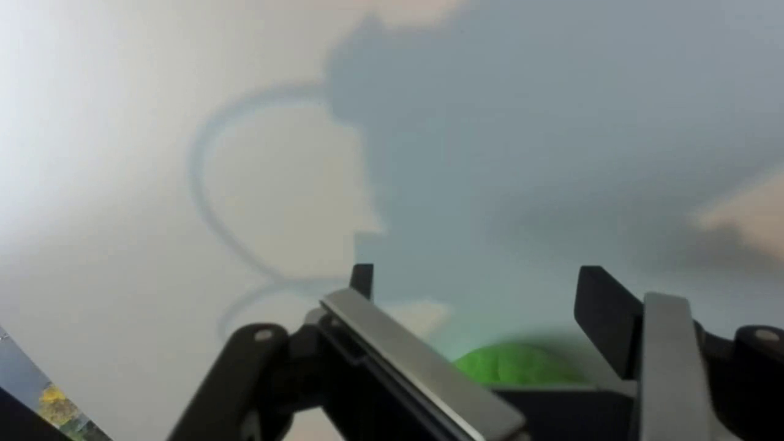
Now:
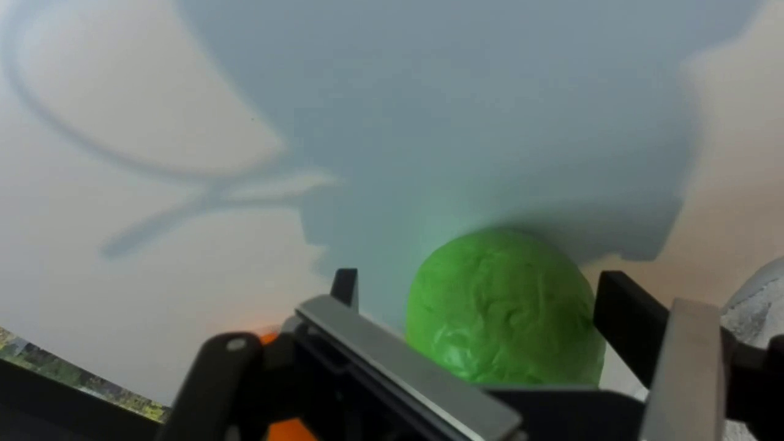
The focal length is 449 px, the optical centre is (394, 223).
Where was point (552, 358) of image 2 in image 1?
out of view
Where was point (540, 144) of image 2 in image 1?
[530, 335]
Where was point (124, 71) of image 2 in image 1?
[228, 255]
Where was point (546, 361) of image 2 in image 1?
out of view
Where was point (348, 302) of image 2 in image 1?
on the gripper
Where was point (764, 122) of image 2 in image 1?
hidden
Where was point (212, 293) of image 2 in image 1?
hidden
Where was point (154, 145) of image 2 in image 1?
[239, 303]
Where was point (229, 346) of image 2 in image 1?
on the gripper
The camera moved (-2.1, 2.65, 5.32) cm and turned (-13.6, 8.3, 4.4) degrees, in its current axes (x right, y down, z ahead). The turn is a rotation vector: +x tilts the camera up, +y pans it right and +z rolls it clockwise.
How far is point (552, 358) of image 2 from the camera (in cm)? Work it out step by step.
Match in image 1: out of view, so can't triangulate
Depth ≈ 14.9 cm
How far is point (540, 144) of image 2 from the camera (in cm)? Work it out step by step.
Match in image 1: (530, 335)
Lens distortion: small
Without the rotation = (530, 335) rotated by (13.6, -8.3, -4.4) degrees = (462, 217)
Disparity in x = 462 - 540 = -78 px
Pixels from centre = 462 - 394 = 68 px
Depth = (focal length × move right - pixels from centre × move ahead) / disparity = (449 × (-2.1) - 68 × 5.32) / (-78) = (-942.9 - 361.76) / (-78) = -1304.66 / (-78) = 16.7 cm
